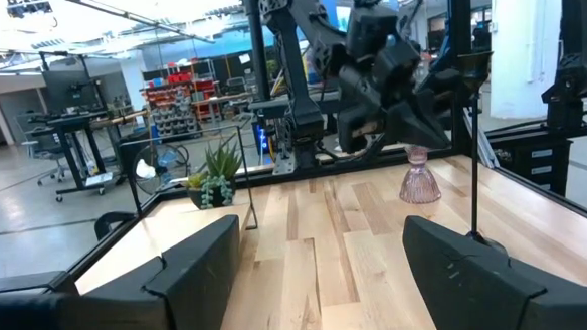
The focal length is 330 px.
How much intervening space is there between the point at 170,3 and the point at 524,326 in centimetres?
427.8

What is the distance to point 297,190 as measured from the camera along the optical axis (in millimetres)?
654

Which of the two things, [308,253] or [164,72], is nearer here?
[308,253]

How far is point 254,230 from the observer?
520 millimetres

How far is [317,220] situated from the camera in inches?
20.44

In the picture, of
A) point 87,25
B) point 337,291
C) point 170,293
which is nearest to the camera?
point 170,293

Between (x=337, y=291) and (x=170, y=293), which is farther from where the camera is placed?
(x=337, y=291)

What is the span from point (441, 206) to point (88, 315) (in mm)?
528

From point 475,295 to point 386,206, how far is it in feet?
1.54

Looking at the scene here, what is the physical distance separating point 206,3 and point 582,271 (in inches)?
160.69

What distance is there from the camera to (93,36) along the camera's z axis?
3.68 meters

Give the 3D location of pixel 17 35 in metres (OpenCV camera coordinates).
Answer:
(-3.063, -1.434, 3.620)

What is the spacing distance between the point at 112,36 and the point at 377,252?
424.4 cm

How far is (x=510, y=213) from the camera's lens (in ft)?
1.47

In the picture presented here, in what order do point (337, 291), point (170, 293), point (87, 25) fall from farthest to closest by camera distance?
point (87, 25), point (337, 291), point (170, 293)

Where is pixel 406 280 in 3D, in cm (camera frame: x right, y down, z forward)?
(12.5, 12.7, 35.5)

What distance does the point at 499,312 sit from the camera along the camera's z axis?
6.4cm

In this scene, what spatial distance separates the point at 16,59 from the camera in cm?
374.9

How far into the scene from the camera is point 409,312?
12.15 inches

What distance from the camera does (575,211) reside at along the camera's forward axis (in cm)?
42.7

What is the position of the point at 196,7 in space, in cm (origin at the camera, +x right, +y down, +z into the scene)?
(-109.1, -176.8, 369.9)

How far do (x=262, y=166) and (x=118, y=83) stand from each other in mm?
3664
